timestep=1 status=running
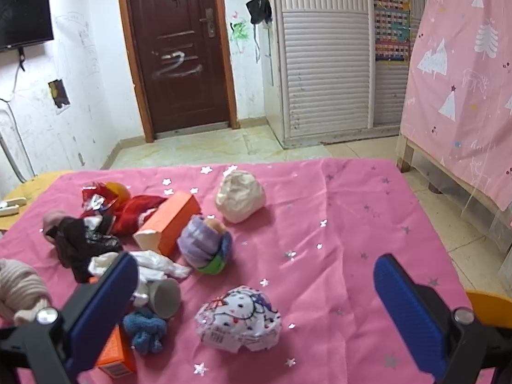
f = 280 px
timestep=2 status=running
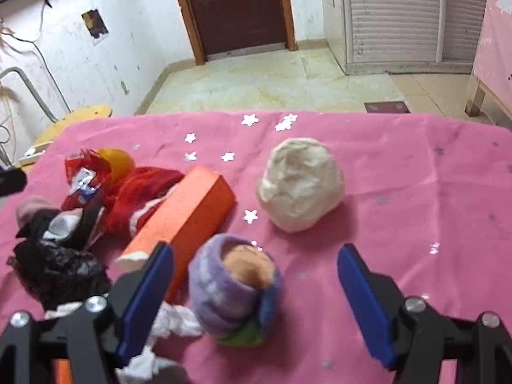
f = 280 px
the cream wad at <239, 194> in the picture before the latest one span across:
5.5 centimeters
